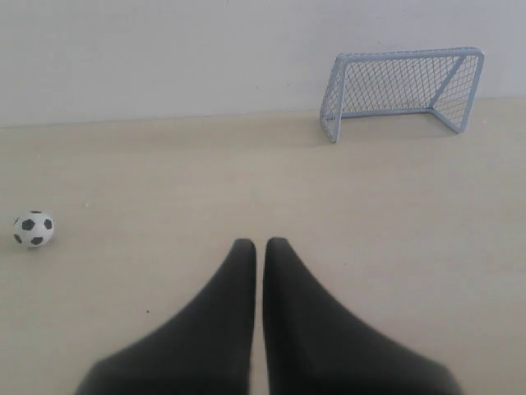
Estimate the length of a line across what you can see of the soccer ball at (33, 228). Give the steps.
Physical size ≈ 3.7 cm
Edges: (33, 211), (33, 247)
Size in the image = 247 − 211 = 36 px
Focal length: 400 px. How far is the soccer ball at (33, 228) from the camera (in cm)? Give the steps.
Depth = focal length × physical size ÷ size in the image = 400 × 3.7 ÷ 36 = 41.1 cm
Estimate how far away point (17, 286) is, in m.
0.369
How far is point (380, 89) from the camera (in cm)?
67.7
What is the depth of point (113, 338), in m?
0.319
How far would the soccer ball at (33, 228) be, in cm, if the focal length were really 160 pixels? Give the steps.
Depth = focal length × physical size ÷ size in the image = 160 × 3.7 ÷ 36 = 16.4 cm
